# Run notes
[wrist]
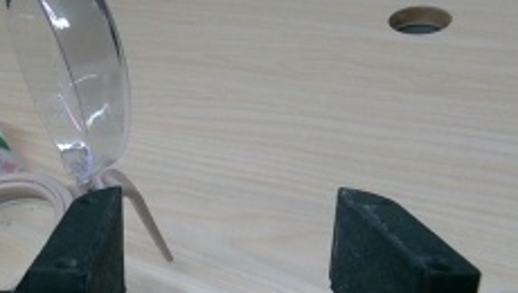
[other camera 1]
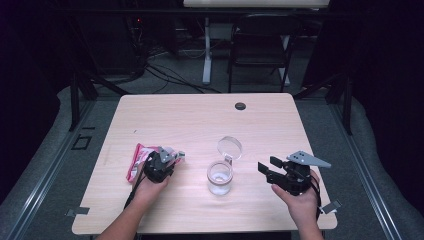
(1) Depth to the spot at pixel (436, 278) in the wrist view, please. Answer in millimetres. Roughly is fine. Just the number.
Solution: 71
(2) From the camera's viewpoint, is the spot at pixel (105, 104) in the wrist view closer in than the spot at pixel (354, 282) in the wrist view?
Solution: nope
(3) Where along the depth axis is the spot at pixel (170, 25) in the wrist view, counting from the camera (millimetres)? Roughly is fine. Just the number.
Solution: 513
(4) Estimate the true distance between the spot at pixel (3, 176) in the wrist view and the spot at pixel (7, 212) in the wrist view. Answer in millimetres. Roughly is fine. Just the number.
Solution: 20
